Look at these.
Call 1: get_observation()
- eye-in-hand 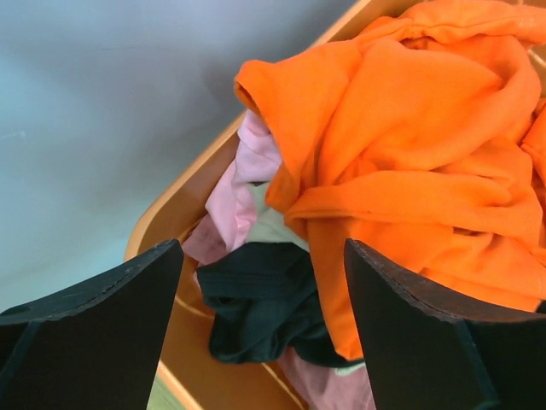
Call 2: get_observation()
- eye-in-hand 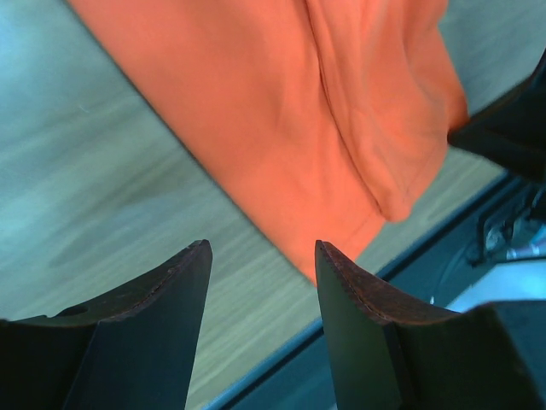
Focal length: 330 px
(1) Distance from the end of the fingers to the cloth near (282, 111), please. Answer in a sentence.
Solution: It's 8.3 centimeters.
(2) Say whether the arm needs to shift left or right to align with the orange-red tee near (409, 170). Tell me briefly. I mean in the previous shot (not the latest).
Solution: Right, I think.
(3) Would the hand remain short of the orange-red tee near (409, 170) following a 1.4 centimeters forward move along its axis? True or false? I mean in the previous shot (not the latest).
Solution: True.
